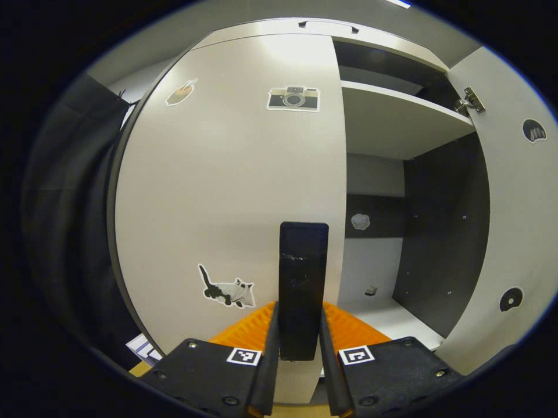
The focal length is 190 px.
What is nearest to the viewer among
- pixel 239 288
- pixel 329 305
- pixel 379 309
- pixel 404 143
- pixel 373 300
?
pixel 329 305

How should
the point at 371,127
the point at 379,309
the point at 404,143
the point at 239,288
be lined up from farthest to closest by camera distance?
the point at 379,309 > the point at 404,143 > the point at 371,127 > the point at 239,288

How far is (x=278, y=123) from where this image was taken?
6.17 inches

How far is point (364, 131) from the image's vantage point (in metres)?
0.276

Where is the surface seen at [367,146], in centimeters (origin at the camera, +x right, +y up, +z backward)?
(18.7, 15.5, -34.8)

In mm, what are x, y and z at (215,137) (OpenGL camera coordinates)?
(-62, 77, -161)

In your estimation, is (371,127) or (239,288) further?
(371,127)

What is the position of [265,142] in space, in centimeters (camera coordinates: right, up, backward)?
(-1.3, 6.7, -15.7)

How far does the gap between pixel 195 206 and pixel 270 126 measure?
0.108 m

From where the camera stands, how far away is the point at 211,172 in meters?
0.159

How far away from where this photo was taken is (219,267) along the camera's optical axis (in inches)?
6.12

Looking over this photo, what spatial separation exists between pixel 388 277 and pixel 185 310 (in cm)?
49.5

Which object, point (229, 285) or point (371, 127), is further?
point (371, 127)

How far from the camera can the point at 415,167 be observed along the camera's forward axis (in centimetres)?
34.4

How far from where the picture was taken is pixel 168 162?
164 millimetres

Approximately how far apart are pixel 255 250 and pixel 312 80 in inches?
8.22

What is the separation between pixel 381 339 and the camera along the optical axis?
60 millimetres

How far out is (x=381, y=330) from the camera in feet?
0.897

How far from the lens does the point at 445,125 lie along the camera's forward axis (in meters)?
0.171

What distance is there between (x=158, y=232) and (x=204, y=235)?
0.058 meters

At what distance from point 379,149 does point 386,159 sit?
82 mm

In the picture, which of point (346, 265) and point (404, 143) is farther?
point (346, 265)

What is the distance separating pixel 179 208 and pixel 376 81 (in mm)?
457
